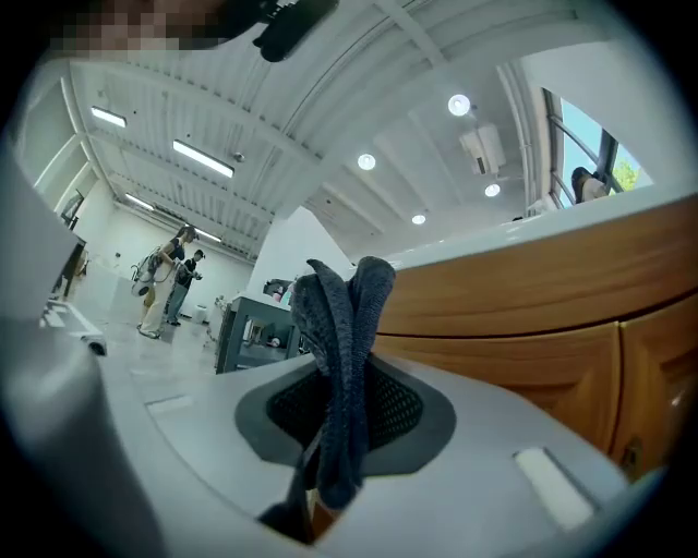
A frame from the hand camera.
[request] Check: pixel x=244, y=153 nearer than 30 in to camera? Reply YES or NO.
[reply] NO
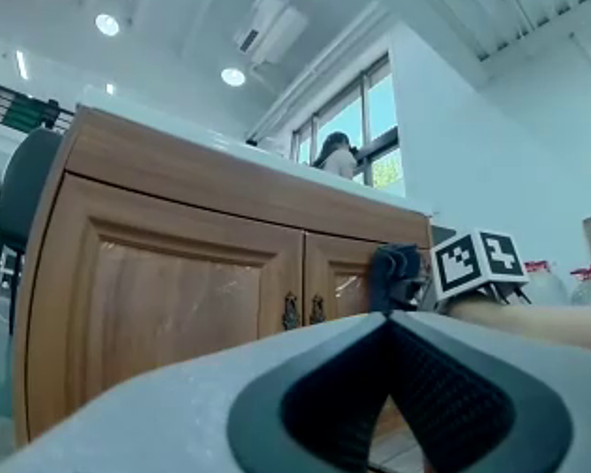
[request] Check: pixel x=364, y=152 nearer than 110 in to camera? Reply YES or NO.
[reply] NO
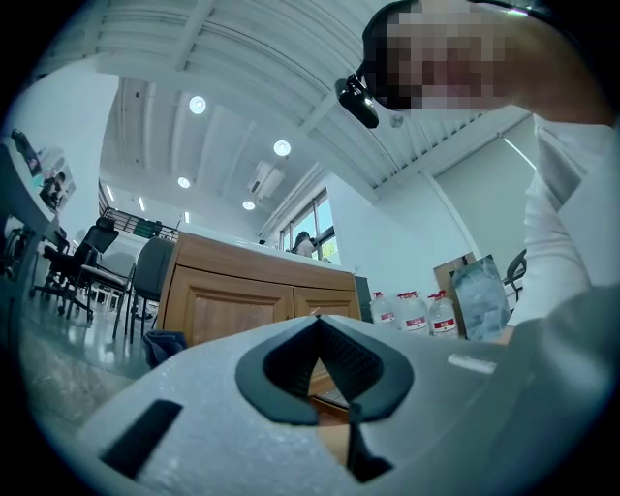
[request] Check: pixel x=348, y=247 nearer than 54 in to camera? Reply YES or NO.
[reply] NO
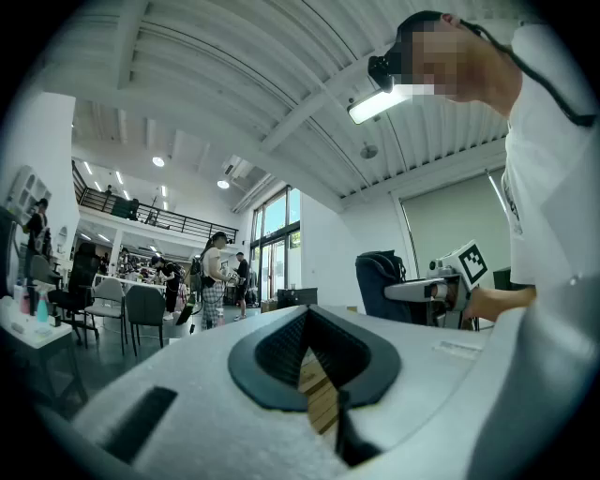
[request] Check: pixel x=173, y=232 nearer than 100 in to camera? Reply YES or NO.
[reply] NO
